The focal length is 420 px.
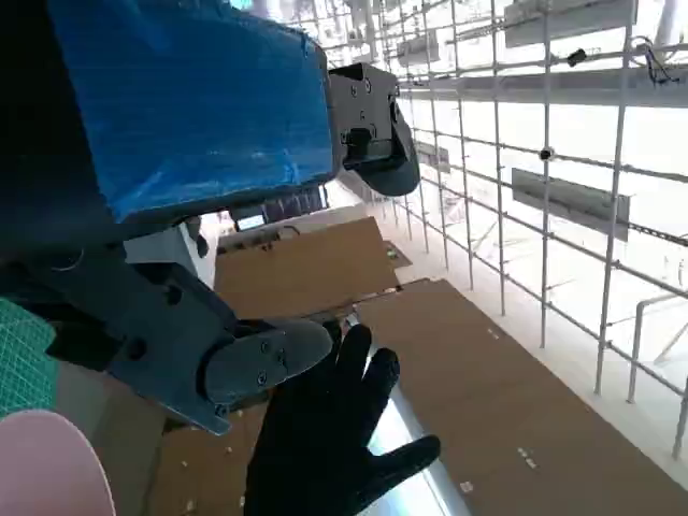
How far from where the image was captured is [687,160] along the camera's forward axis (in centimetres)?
211.5

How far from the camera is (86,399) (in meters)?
1.88

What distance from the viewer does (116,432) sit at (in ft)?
6.47

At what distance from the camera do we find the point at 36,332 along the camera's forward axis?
0.47m

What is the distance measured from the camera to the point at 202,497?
1912 mm

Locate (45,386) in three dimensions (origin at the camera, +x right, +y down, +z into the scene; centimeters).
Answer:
(-32.7, 13.8, 45.9)

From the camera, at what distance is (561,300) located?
10.019 ft

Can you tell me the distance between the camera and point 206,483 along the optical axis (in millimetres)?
1968

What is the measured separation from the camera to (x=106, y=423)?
6.353 feet

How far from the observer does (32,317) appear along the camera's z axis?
46.9 centimetres

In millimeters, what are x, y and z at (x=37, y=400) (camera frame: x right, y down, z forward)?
(-321, 147, 438)
